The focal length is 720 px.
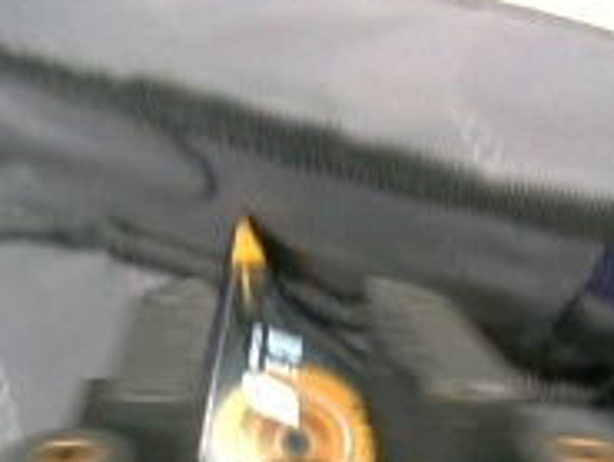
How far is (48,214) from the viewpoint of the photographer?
17.5 cm

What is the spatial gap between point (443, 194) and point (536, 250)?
0.02m

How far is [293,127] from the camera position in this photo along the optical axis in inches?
5.47

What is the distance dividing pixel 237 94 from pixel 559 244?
6.6 centimetres

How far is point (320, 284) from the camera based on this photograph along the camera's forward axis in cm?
16.3

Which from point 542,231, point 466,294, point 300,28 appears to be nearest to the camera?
point 542,231

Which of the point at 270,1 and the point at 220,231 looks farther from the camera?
the point at 270,1

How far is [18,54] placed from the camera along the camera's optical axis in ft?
0.50

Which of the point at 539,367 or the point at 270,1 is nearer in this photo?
the point at 539,367

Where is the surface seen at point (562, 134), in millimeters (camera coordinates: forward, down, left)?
(145, -18, -48)

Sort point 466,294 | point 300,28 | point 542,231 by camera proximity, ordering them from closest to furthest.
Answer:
1. point 542,231
2. point 466,294
3. point 300,28

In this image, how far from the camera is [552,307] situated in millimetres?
148

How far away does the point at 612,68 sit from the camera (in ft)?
0.57

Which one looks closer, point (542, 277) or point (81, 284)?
point (542, 277)

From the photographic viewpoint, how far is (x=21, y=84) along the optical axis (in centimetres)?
15.7

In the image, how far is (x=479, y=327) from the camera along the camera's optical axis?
0.16m

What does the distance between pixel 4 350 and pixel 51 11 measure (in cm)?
8.1

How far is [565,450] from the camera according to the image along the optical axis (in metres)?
0.07

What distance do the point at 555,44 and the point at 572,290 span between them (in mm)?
68

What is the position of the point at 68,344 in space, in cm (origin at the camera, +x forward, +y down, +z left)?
(16.1, 2.6, 5.5)

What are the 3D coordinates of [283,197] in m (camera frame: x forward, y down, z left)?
(0.150, -0.007, 0.005)

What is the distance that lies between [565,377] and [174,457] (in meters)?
0.11

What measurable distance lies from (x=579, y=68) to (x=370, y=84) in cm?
5.2
